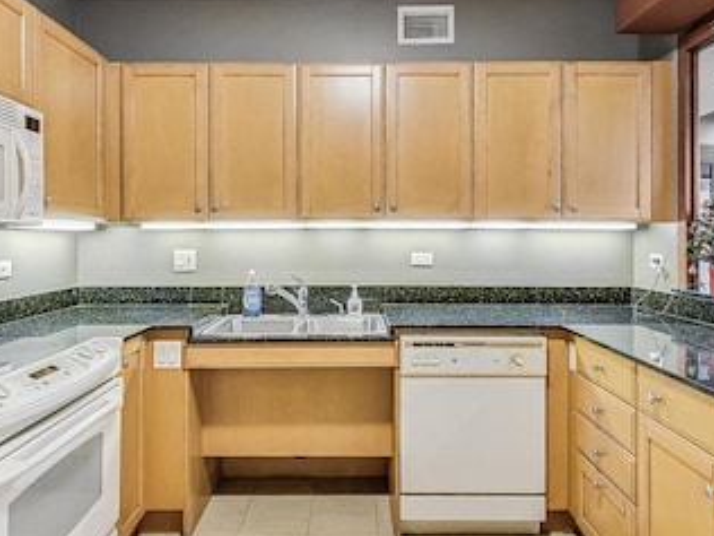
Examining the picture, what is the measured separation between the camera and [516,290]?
3613 mm

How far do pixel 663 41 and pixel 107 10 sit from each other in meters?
2.79

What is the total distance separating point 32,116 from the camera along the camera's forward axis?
94.7 inches

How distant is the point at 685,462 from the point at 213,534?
6.46 feet

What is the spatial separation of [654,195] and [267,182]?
6.06 ft

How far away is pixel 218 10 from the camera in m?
3.52

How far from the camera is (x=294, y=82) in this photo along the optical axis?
10.7 ft

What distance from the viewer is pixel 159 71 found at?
10.8 feet

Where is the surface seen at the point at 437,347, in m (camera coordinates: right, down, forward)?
(0.34, 0.34, 2.90)

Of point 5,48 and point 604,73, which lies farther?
point 604,73

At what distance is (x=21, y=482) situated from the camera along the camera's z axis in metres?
1.68

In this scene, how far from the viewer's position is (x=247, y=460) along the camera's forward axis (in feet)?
11.9

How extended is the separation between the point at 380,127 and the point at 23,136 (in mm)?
1604

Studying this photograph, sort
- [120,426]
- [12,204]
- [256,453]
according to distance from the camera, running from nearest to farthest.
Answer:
[12,204], [120,426], [256,453]

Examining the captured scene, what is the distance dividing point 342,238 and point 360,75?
830 mm

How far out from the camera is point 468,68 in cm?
328

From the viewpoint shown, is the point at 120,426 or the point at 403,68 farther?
the point at 403,68

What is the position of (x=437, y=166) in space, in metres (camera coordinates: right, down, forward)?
(0.38, -0.49, 3.29)

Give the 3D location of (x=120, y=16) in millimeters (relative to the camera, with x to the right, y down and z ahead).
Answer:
(-1218, -1289, 3522)

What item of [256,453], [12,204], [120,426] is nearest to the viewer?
[12,204]

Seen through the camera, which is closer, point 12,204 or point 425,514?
point 12,204

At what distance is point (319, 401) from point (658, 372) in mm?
1646

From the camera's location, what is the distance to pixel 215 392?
10.6 feet
